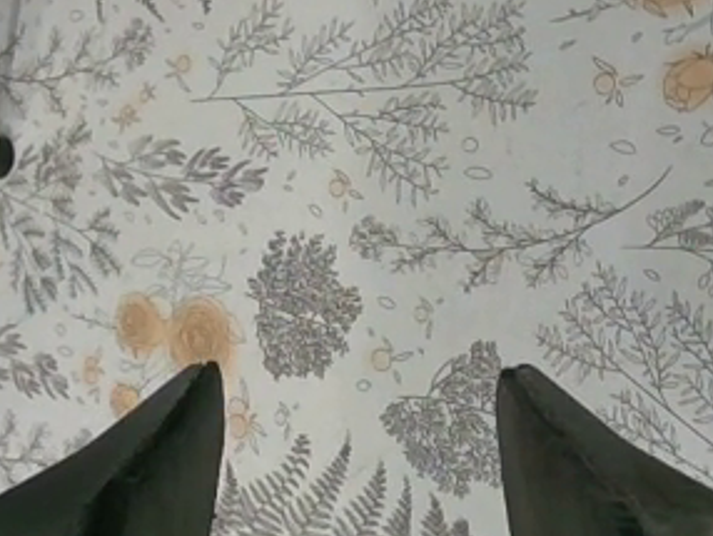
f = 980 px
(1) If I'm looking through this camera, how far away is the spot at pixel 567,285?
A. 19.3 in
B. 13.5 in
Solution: B. 13.5 in
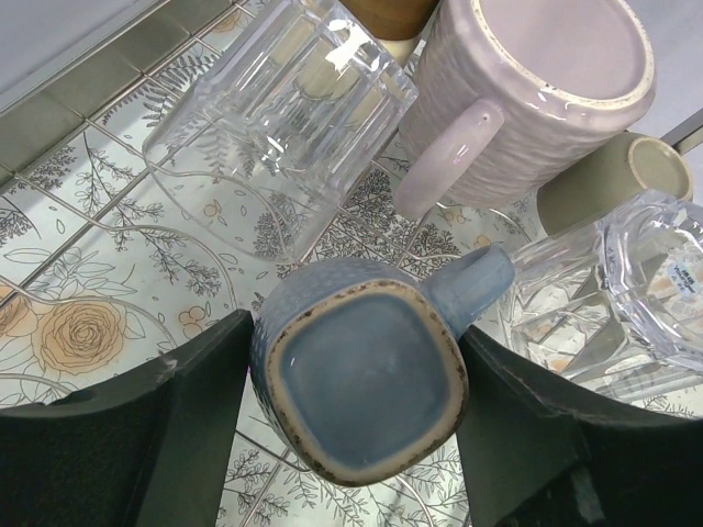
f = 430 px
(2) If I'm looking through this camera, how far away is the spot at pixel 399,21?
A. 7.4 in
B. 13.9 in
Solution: A. 7.4 in
